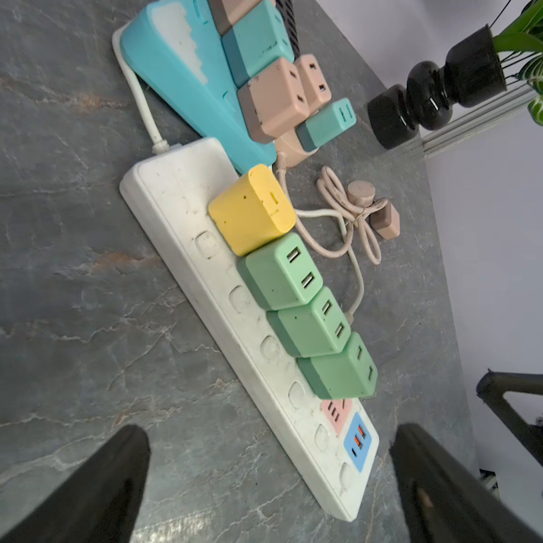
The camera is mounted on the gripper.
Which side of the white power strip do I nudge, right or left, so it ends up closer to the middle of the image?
left
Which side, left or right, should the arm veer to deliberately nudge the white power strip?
left
